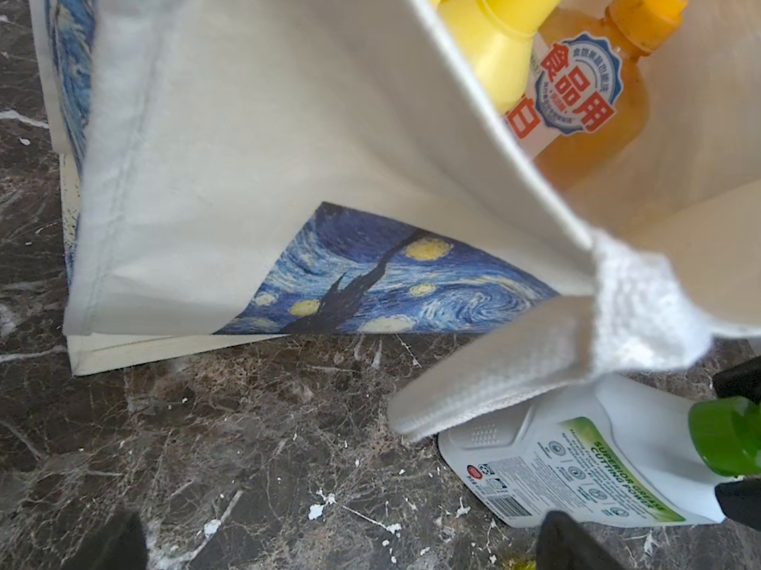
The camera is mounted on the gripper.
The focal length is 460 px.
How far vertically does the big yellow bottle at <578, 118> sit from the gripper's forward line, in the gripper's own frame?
The TCP, moving up or down in the tool frame to center on the big yellow bottle at <578, 118>, needs to go 5 cm up.
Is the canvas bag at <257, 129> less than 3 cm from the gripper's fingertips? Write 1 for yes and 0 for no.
0
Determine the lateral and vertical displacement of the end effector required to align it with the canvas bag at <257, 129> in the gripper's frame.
To line the gripper up with the canvas bag at <257, 129> in its own frame, it should move 2 cm left and 7 cm up.
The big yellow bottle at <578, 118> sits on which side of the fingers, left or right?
Relative to my fingers, the big yellow bottle at <578, 118> is on my right.
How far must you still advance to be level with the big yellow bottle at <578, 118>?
In the pointing direction, the distance still to close between the jaws and the big yellow bottle at <578, 118> is 21 cm.
